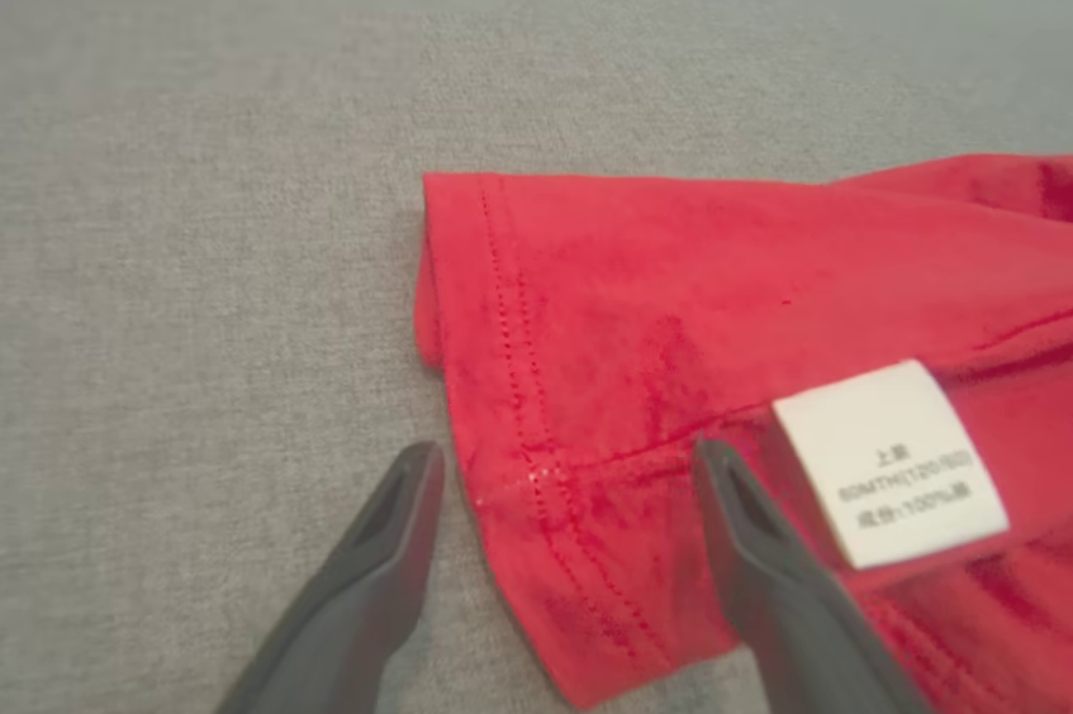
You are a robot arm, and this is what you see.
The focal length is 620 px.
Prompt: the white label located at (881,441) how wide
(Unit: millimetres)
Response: 27 millimetres

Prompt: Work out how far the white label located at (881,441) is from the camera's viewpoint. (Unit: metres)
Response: 0.104 metres

